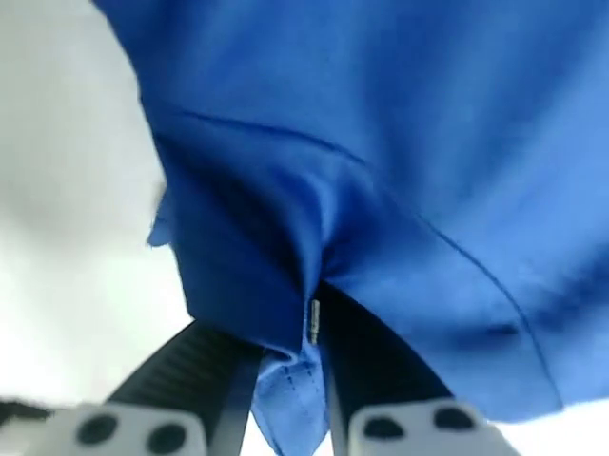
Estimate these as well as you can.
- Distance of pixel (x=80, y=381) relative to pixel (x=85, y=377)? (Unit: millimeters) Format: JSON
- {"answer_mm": 4}
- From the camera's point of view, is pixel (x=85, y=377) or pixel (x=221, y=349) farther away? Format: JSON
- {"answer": "pixel (x=85, y=377)"}
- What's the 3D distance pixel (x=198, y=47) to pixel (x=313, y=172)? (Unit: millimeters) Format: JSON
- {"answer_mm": 38}
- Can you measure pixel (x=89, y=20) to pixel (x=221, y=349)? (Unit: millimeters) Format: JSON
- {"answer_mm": 79}
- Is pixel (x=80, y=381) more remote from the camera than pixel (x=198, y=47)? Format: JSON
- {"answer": true}
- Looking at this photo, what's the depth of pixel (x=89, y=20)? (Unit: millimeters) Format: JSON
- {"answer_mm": 94}
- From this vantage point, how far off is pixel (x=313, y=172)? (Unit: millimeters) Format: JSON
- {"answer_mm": 108}
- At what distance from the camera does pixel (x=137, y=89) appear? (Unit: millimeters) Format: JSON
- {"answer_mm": 100}
